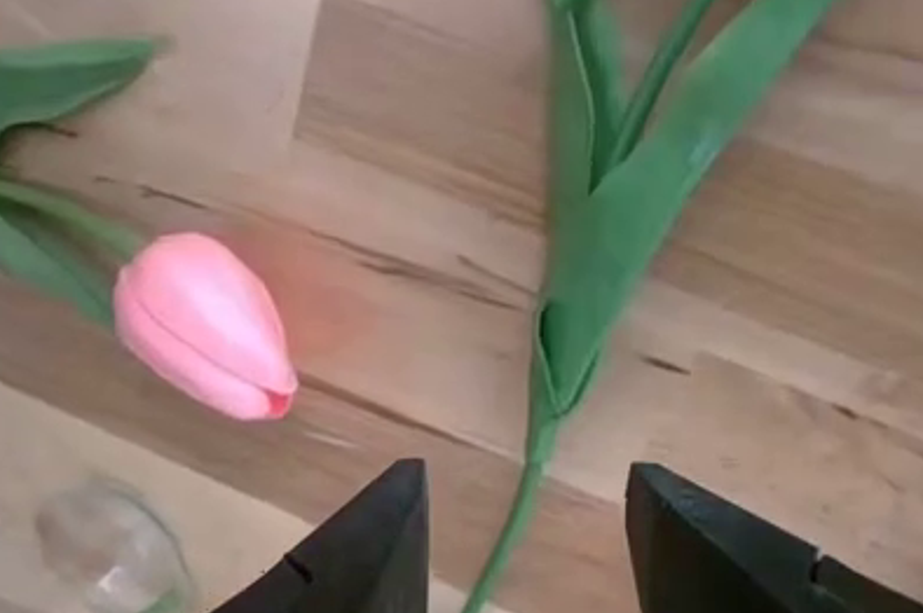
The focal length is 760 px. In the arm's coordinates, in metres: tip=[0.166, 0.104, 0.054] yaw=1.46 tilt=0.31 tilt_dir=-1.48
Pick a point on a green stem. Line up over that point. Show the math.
Green stem: at (582, 310)
Where the gripper would land: (595, 352)
Offset right in the picture ≈ -0.003 m
Offset up in the picture ≈ 0.010 m
Picture right, in the arm's axes = (cos(yaw), sin(yaw)) = (cos(1.46), sin(1.46)) = (0.111, 0.994)
Picture up, in the arm's axes = (-sin(yaw), cos(yaw)) = (-0.994, 0.111)
Move = offset right * picture right + offset up * picture up = -0.003 * (0.111, 0.994) + 0.010 * (-0.994, 0.111) = (-0.010, -0.002) m
Goal = tip + move = (0.166, 0.104) + (-0.010, -0.002) = (0.156, 0.102) m
Distance to move = sqrt((-0.010)^2 + (-0.002)^2) = 0.010 m
Lined up already (within 0.02 m)? 0.010 < 0.02, so yes
